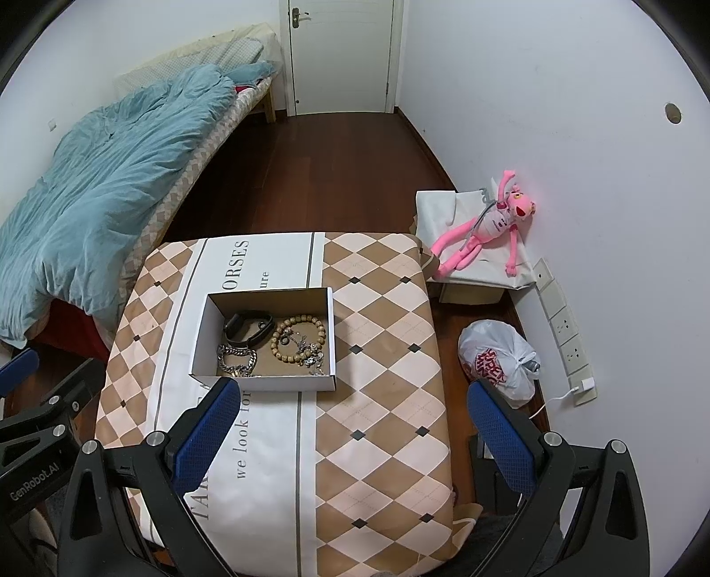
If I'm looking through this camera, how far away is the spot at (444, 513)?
0.26 m from the camera.
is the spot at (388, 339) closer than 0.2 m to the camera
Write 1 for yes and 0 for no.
0
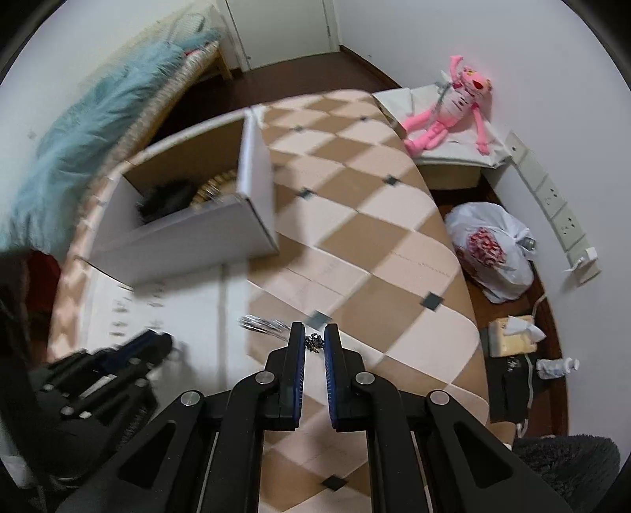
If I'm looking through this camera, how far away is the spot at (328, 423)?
0.14 m from the camera.
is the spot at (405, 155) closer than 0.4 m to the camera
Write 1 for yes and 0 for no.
1
